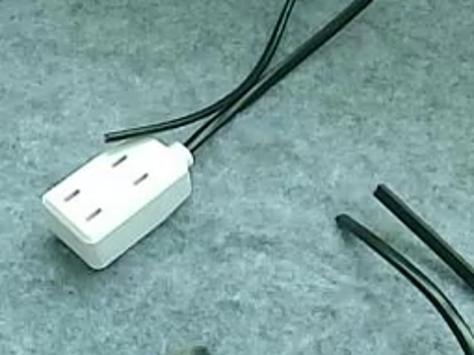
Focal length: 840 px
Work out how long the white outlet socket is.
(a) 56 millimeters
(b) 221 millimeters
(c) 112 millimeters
a
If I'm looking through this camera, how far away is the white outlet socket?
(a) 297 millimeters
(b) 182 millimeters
a
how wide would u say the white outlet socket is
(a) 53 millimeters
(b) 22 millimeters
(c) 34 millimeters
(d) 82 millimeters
c
